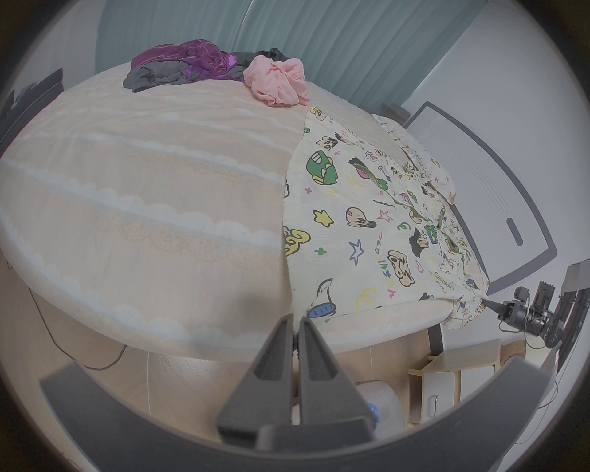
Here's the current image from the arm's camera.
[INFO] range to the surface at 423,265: 18.7 cm
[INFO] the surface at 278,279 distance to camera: 11.4 cm
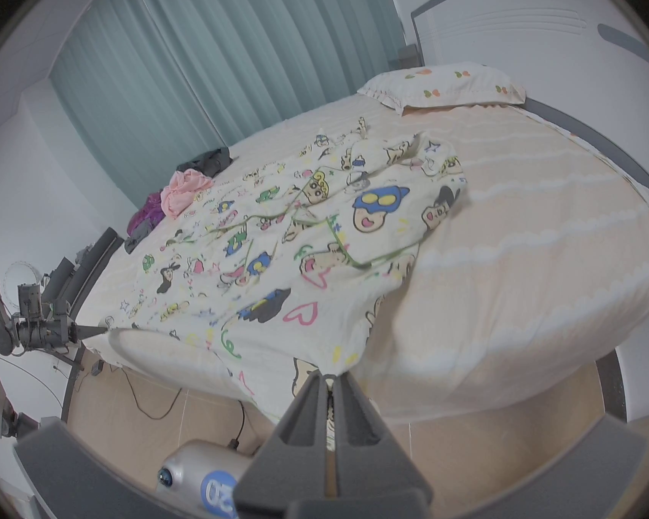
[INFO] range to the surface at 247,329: 11.9 cm
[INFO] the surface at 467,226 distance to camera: 15.8 cm
